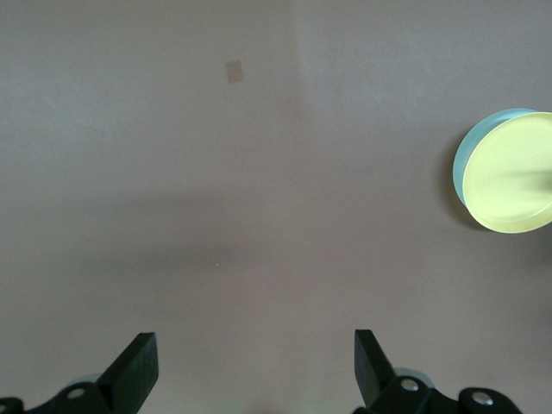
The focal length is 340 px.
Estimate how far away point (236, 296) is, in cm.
59.4
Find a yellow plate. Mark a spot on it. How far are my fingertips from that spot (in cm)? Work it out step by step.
Where the fingertips would meet: pixel (257, 337), depth ≈ 16.4 cm
Yellow plate: pixel (506, 185), depth ≈ 53.3 cm
Forward = object depth − fingertip depth = 53.3 − 16.4 = 36.9 cm
Right of the fingertips ≈ 37.7 cm
Down from the fingertips ≈ -10.4 cm
Total distance = √(forward² + right² + down²) = √(36.9² + 37.7² + (-10.4)²) = 53.8 cm
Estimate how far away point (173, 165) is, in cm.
54.1
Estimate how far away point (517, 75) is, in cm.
49.9
